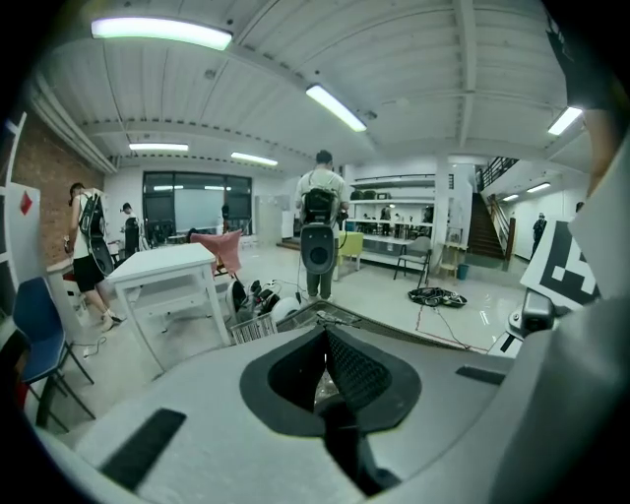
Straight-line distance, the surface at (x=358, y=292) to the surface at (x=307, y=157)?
Around 3.8 meters, point to point.
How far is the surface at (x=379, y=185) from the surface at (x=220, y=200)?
4.6 meters or so.
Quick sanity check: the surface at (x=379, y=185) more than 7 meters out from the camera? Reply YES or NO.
NO
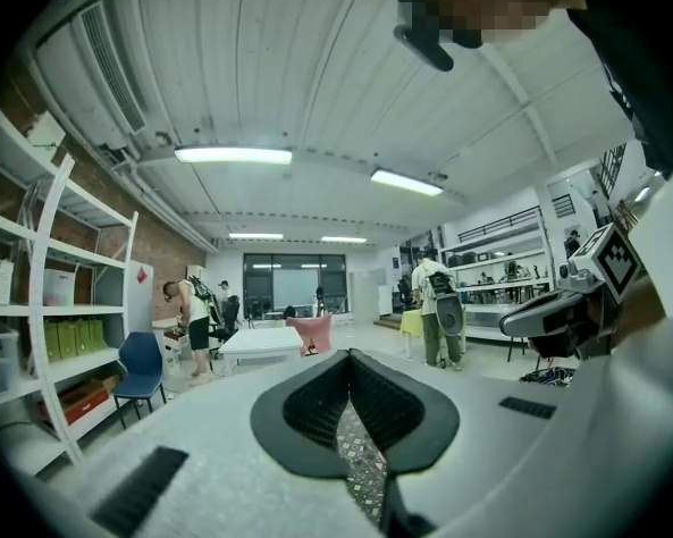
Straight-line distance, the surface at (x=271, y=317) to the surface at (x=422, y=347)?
Around 4.1 meters, point to point.
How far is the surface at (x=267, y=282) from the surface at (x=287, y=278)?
0.6 meters or so.
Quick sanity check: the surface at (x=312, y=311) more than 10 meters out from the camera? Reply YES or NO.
NO
